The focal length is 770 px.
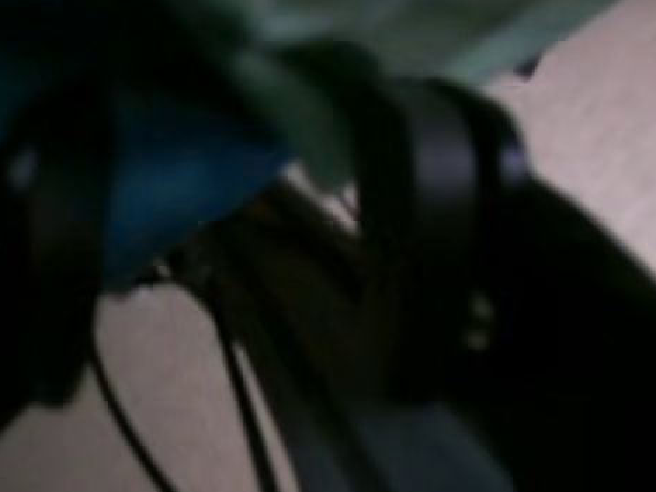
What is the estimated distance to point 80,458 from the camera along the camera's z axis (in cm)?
91.0

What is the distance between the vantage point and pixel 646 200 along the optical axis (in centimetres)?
101.8

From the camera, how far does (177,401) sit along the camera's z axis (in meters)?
0.91

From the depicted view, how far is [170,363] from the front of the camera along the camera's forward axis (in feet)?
2.93

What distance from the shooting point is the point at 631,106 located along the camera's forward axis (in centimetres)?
97.8

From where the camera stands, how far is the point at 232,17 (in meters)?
0.11

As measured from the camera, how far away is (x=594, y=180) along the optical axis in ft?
3.25

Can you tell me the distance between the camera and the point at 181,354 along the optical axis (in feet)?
2.94

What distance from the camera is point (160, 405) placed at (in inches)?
35.57
